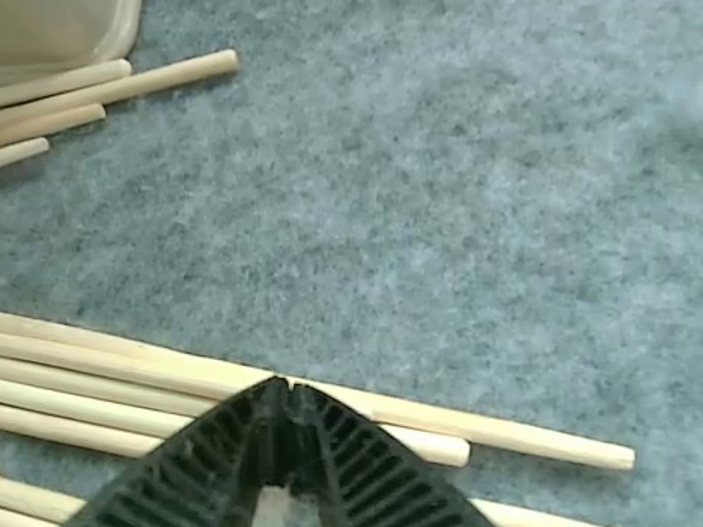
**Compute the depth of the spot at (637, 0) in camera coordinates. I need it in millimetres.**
The camera is 179 mm from the spot at (637, 0).

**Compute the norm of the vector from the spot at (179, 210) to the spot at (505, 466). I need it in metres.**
Approximately 0.10 m.

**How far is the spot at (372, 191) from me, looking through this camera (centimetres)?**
That's 17 cm.

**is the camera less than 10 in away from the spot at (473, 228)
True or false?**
True

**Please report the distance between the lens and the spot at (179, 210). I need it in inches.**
Close to 7 in.

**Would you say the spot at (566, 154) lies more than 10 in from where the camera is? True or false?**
False

